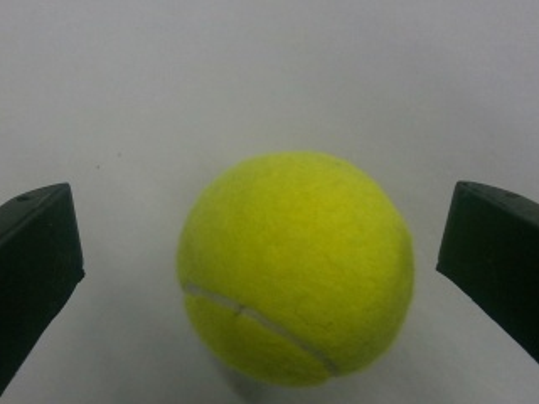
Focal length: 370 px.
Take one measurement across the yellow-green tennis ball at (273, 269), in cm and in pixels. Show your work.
Physical size ~ 5.9 cm
Edge pixels: (177, 269), (413, 269)
Apparent size = 413 - 177 = 236 px
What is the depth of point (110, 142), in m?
0.156
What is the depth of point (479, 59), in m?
0.158
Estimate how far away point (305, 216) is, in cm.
8.0
